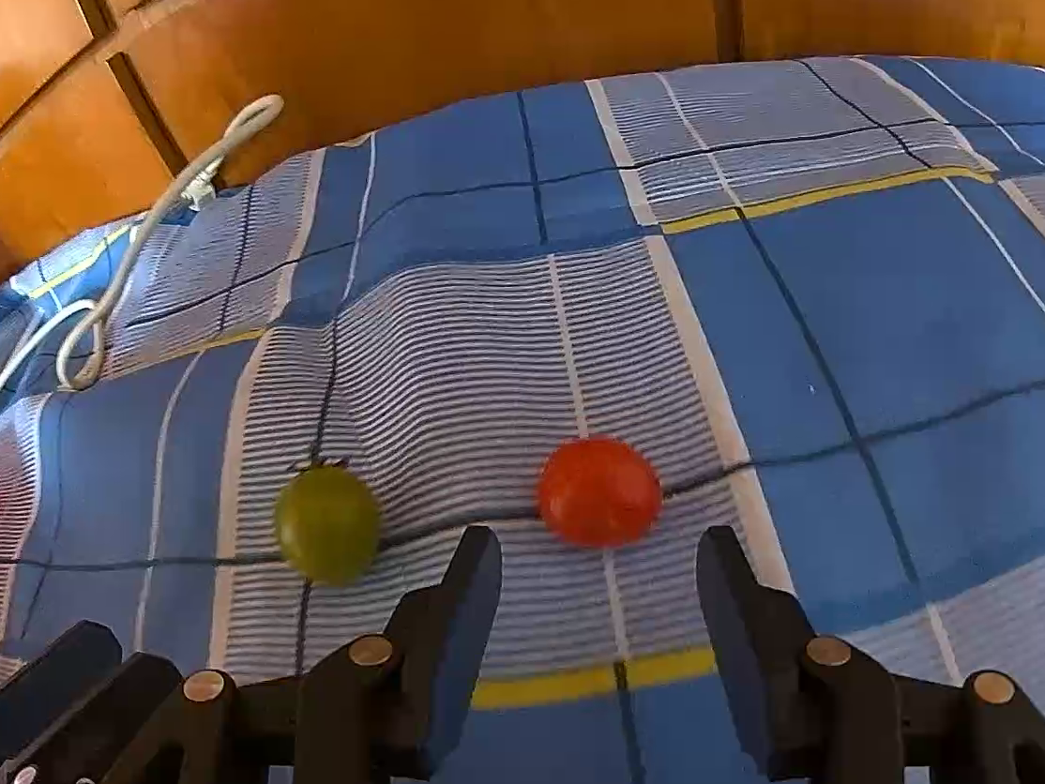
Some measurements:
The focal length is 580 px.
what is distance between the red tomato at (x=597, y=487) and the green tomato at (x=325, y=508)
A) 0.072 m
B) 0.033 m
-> A
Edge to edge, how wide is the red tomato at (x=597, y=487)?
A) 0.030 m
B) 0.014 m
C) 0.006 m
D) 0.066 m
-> A
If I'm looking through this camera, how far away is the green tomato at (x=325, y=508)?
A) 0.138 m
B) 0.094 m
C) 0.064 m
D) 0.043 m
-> A
